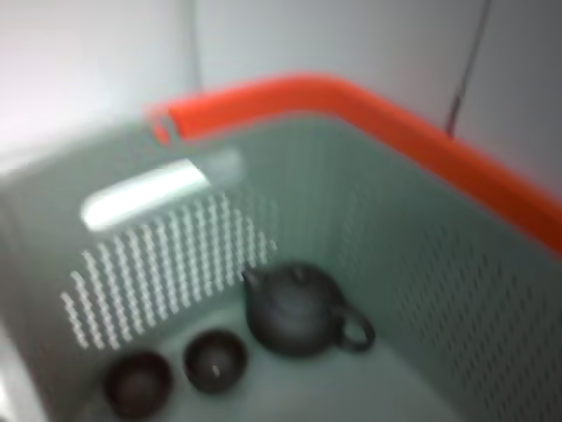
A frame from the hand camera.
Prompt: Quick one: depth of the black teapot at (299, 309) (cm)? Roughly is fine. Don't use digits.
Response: forty-one centimetres

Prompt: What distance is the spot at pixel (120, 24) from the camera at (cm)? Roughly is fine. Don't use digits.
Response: sixty-one centimetres

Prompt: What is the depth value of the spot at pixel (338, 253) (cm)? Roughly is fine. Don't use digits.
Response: forty-four centimetres

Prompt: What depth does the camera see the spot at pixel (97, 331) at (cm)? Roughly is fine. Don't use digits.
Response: thirty-seven centimetres

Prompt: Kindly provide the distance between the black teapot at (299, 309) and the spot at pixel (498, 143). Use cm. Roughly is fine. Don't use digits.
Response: nineteen centimetres

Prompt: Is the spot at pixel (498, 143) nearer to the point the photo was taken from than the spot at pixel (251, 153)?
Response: yes

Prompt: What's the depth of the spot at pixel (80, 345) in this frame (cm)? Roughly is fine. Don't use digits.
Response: thirty-seven centimetres

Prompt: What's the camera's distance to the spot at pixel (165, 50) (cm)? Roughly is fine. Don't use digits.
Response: sixty-six centimetres

